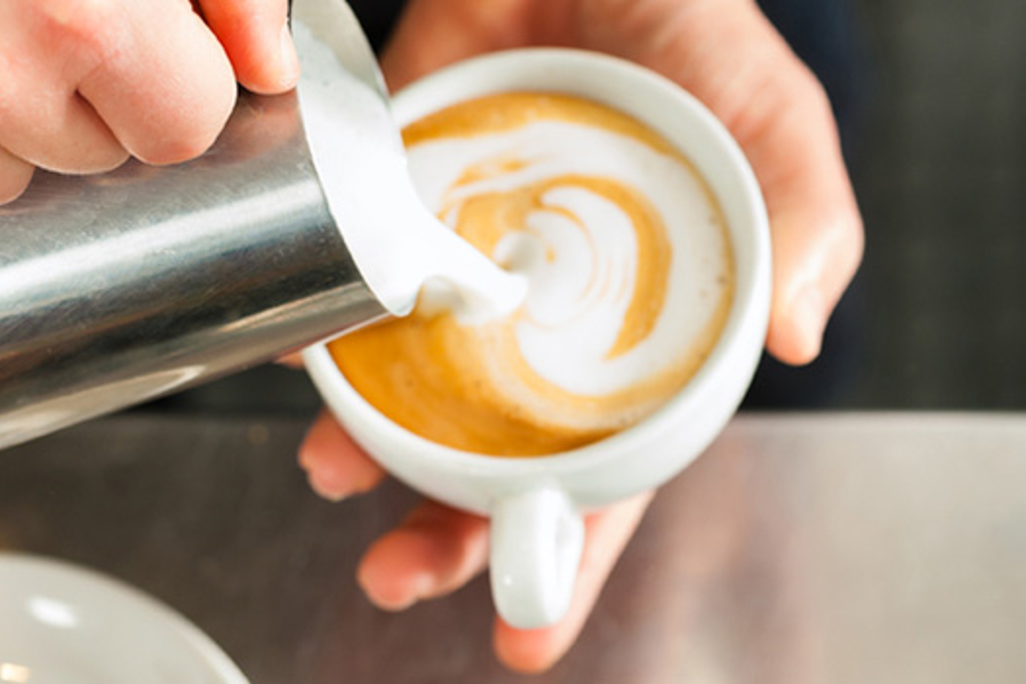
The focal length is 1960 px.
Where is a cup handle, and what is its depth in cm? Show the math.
Location: (534, 555)
Edges: (528, 628), (542, 487)
Size in the image = sqrt((542 - 528)^2 + (628 - 487)^2) = 142 px
Actual size ≈ 3.0 cm
Depth = focal length * actual size / size in the image = 1960 * 3.0 / 142 = 41.4 cm
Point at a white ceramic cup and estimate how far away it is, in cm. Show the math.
Location: (632, 452)
Edges: (507, 620), (651, 73)
Size in the image = sqrt((651 - 507)^2 + (620 - 73)^2) = 566 px
Actual size ≈ 12.2 cm
Depth = focal length * actual size / size in the image = 1960 * 12.2 / 566 = 42.2 cm
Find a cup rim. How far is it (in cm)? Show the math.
Location: (741, 298)
Edges: (522, 473), (632, 63)
Size in the image = sqrt((632 - 522)^2 + (473 - 63)^2) = 424 px
Actual size ≈ 9.5 cm
Depth = focal length * actual size / size in the image = 1960 * 9.5 / 424 = 43.9 cm
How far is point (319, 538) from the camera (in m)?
0.523
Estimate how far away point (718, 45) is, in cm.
51.7
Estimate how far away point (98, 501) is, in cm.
53.2
